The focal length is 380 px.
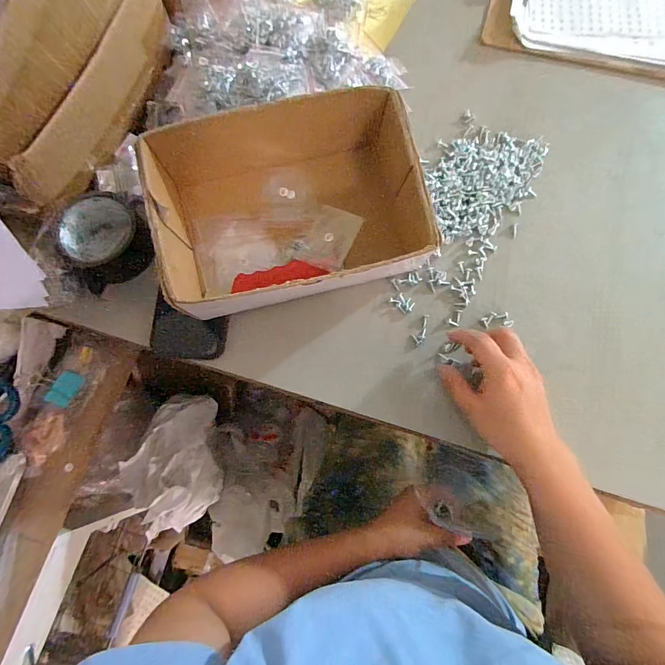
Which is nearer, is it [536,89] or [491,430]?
[491,430]

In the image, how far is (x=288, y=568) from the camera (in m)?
0.387

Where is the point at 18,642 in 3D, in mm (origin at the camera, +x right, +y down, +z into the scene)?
(-389, 385, 461)

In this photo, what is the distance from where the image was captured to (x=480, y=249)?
436 mm

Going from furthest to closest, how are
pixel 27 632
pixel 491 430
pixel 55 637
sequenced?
pixel 55 637
pixel 27 632
pixel 491 430

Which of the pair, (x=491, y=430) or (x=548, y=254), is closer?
(x=491, y=430)

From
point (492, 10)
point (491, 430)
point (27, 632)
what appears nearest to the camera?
point (491, 430)

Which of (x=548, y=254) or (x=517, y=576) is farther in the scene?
(x=517, y=576)

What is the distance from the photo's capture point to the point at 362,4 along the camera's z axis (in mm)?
524

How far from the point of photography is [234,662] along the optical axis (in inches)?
9.19

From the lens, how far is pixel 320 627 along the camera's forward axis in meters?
0.264

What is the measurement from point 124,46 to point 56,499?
1.766ft

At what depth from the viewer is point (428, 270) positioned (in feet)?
1.421

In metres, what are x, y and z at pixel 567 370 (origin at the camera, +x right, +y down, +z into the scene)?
(0.252, 0.041, 0.401)

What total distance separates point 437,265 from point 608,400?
8.98 inches

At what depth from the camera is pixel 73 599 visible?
2.779 feet

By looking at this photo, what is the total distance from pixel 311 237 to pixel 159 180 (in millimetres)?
157

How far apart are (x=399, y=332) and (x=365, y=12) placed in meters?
0.453

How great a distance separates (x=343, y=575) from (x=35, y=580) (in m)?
0.388

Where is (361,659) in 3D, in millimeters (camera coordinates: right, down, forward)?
(20, 221, 249)

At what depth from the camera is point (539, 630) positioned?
461 mm

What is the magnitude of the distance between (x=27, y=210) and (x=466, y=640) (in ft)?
1.839

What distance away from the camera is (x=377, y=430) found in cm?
56.6
